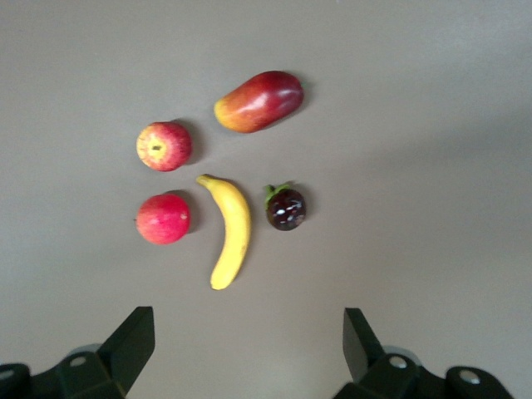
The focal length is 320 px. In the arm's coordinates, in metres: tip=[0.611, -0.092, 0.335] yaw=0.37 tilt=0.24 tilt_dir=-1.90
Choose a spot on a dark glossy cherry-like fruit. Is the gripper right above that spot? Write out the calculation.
Dark glossy cherry-like fruit: at (285, 203)
Spot straight below the gripper: (294, 189)
Gap right in the image: about -0.012 m
Gap up in the image: about -0.016 m
Image right, in the arm's axes = (cos(yaw), sin(yaw)) = (cos(0.37), sin(0.37)) = (0.932, 0.362)
Image up, in the arm's axes = (-sin(yaw), cos(yaw)) = (-0.362, 0.932)
Move = gap right * image right + gap up * image up = -0.012 * (0.932, 0.362) + (-0.016) * (-0.362, 0.932) = (-0.005, -0.019) m
Target = tip + move = (0.611, -0.092) + (-0.005, -0.019) = (0.606, -0.111) m
Length of the move = sqrt((-0.005)^2 + (-0.019)^2) = 0.01965 m
Lined up (within 0.02 m)? 0.01965 < 0.02, so yes
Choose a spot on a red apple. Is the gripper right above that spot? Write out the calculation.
Red apple: at (163, 216)
Spot straight below the gripper: (294, 189)
Gap right in the image: about -0.187 m
Gap up in the image: about -0.036 m
Image right, in the arm's axes = (cos(yaw), sin(yaw)) = (cos(0.37), sin(0.37)) = (0.932, 0.362)
Image up, in the arm's axes = (-sin(yaw), cos(yaw)) = (-0.362, 0.932)
Move = gap right * image right + gap up * image up = -0.187 * (0.932, 0.362) + (-0.036) * (-0.362, 0.932) = (-0.161, -0.101) m
Target = tip + move = (0.611, -0.092) + (-0.161, -0.101) = (0.450, -0.193) m
Length of the move = sqrt((-0.161)^2 + (-0.101)^2) = 0.190 m
Lined up (within 0.02 m)? 0.190 >= 0.02, so no
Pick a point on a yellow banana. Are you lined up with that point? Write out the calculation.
Yellow banana: at (229, 199)
Spot straight below the gripper: (294, 189)
Gap right in the image: about -0.095 m
Gap up in the image: about -0.017 m
Image right, in the arm's axes = (cos(yaw), sin(yaw)) = (cos(0.37), sin(0.37)) = (0.932, 0.362)
Image up, in the arm's axes = (-sin(yaw), cos(yaw)) = (-0.362, 0.932)
Move = gap right * image right + gap up * image up = -0.095 * (0.932, 0.362) + (-0.017) * (-0.362, 0.932) = (-0.082, -0.050) m
Target = tip + move = (0.611, -0.092) + (-0.082, -0.050) = (0.529, -0.142) m
Length of the move = sqrt((-0.082)^2 + (-0.050)^2) = 0.096 m
Lined up (within 0.02 m)? 0.096 >= 0.02, so no
